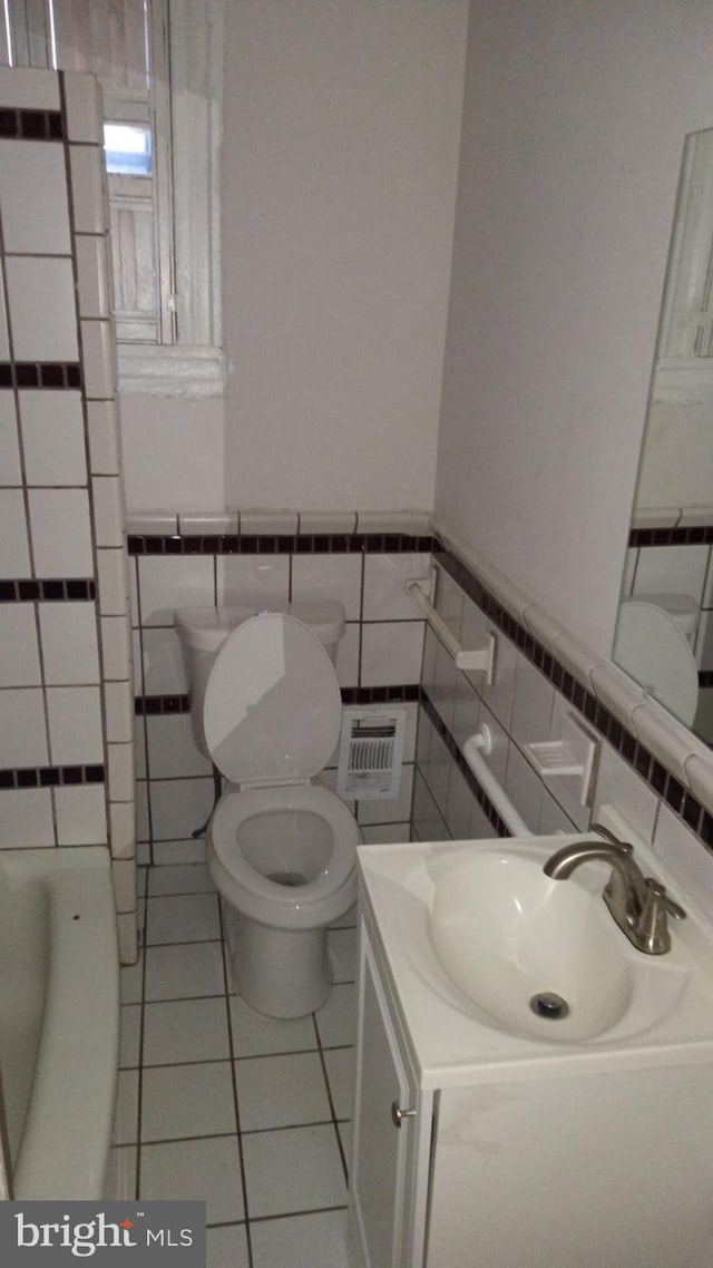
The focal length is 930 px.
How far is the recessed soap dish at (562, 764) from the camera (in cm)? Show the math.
Opposite edges: (529, 742), (589, 807)
Real size: about 14.5 cm
Apparent size = sqrt((589 - 529)^2 + (807 - 742)^2) = 88 px
Distance from the camera = focal length * real size / apparent size = 930 * 14.5 / 88 = 153.2 cm
